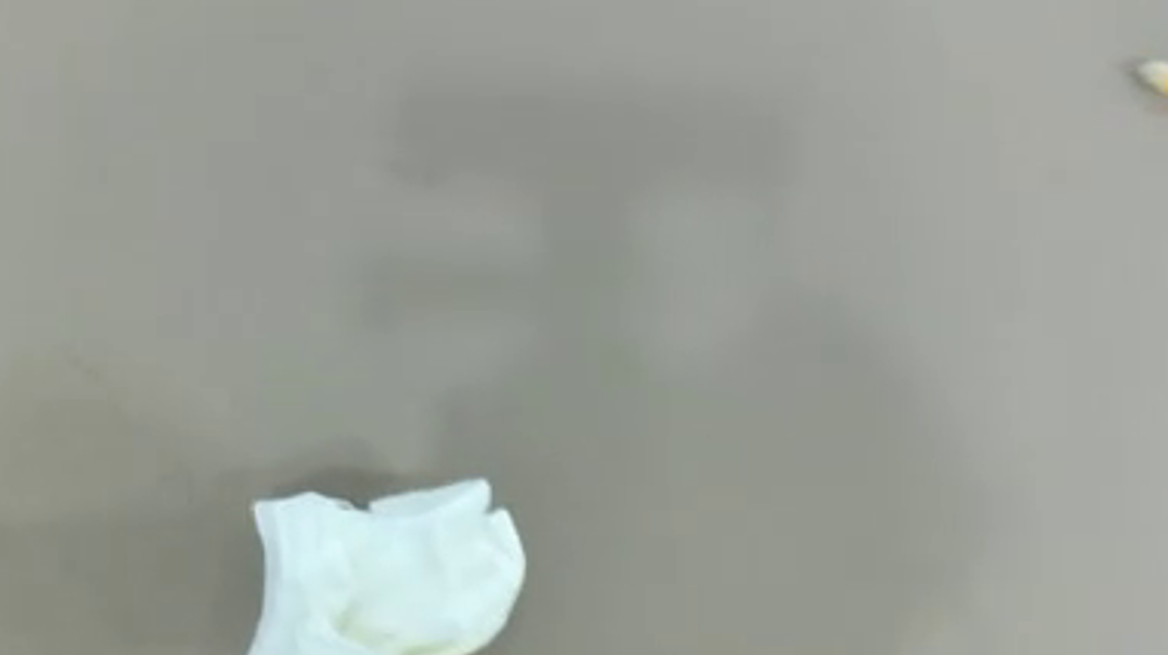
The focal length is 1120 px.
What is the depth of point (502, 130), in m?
0.23
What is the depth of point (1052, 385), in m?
0.23
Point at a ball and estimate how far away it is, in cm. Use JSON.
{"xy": [388, 591], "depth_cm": 21.1}
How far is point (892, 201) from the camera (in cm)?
22.2
